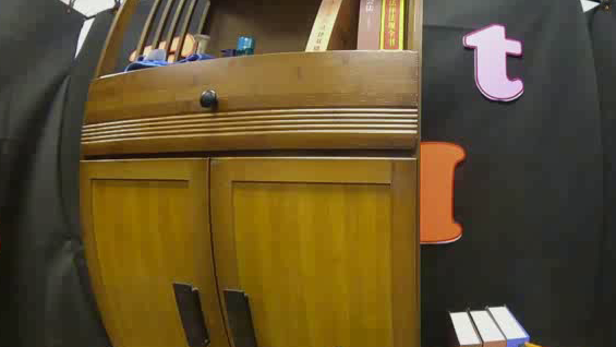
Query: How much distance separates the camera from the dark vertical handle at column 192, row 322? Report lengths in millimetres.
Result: Depth: 469 mm.
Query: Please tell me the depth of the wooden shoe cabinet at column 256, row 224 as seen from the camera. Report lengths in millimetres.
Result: It's 482 mm away.
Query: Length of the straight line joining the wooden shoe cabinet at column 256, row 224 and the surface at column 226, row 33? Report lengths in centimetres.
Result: Approximately 75.6 cm.
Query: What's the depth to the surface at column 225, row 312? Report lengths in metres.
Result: 0.491 m, roughly.
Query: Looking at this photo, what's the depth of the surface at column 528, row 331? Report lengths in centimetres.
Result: Approximately 83.7 cm.
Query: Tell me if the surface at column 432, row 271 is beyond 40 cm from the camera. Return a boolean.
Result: true
